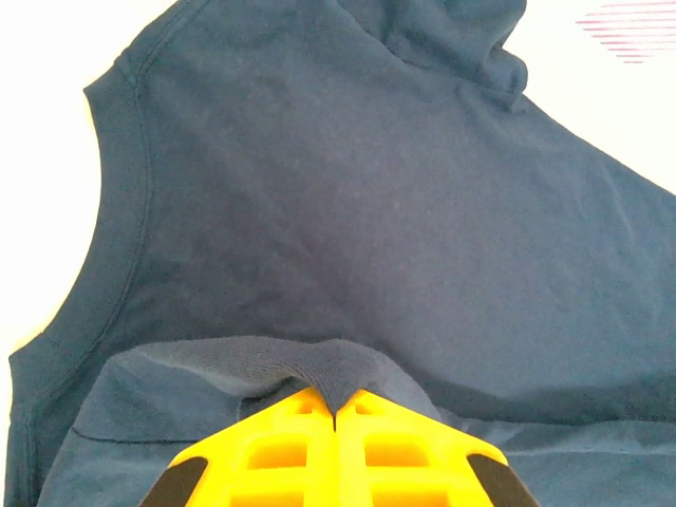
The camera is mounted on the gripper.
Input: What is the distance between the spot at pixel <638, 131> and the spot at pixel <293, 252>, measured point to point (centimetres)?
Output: 36.7 cm
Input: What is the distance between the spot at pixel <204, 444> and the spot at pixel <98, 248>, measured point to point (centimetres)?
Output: 18.4 cm
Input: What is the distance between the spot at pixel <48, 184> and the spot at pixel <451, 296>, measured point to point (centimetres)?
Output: 25.9 cm
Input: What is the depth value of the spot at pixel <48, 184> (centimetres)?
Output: 20.8 cm
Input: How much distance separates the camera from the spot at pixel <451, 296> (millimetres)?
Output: 304 mm
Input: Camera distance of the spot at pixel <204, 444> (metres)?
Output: 0.067 m
